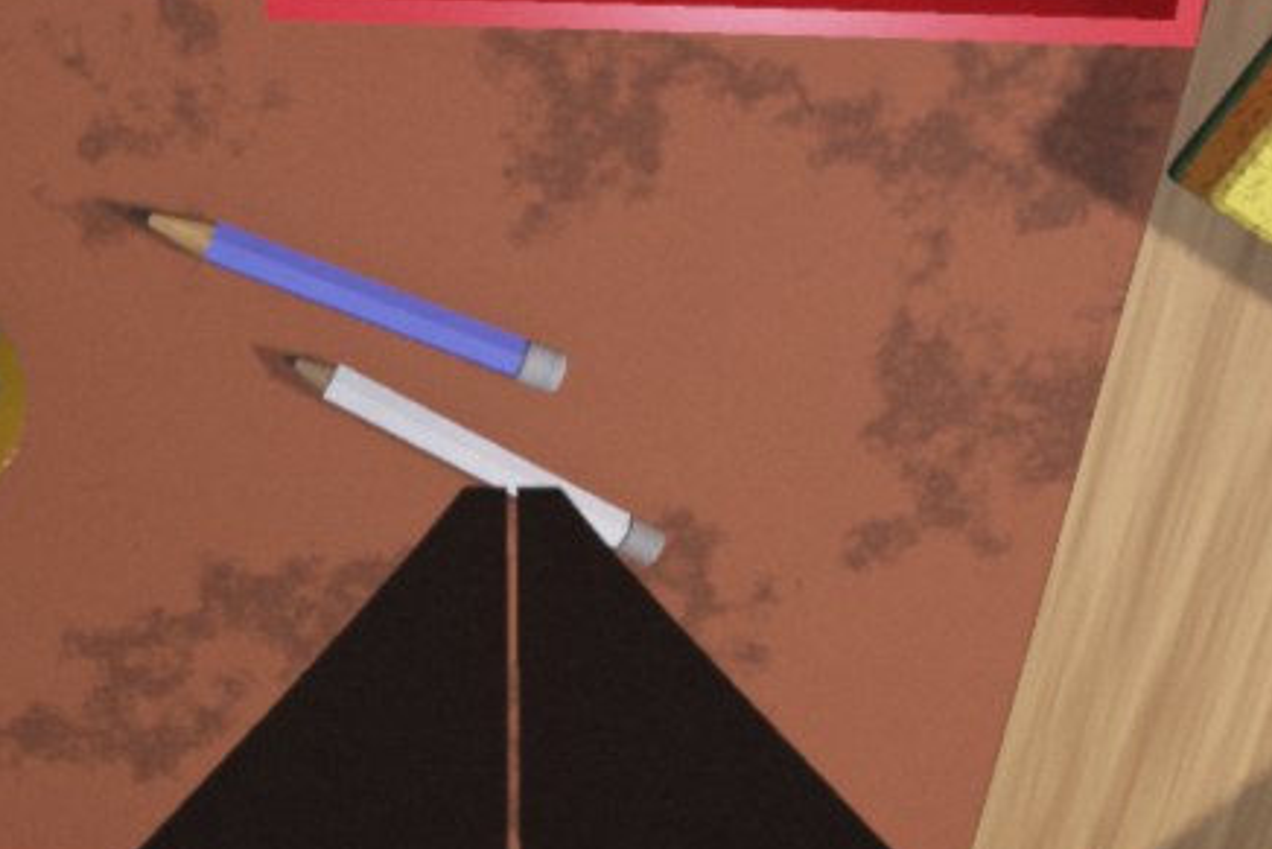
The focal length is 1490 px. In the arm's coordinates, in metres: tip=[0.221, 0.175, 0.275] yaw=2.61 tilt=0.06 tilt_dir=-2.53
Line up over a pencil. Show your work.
Pencil: pixel (363, 299)
Going straight down, the gripper lands at: (485, 56)
Offset right in the picture ≈ -0.031 m
Offset up in the picture ≈ -0.056 m
Picture right, in the arm's axes = (cos(yaw), sin(yaw)) = (cos(2.61), sin(2.61)) = (-0.862, 0.507)
Picture up, in the arm's axes = (-sin(yaw), cos(yaw)) = (-0.507, -0.862)
Move = offset right · picture right + offset up · picture up = -0.031 · (-0.862, 0.507) + (-0.056) · (-0.507, -0.862) = (0.055, 0.033) m
New position = tip + move = (0.221, 0.175) + (0.055, 0.033) = (0.276, 0.208) m
Distance to move = √(0.055² + 0.033²) = 0.064 m
Lined up already (within 0.02 m)? 0.064 ≥ 0.02, so no
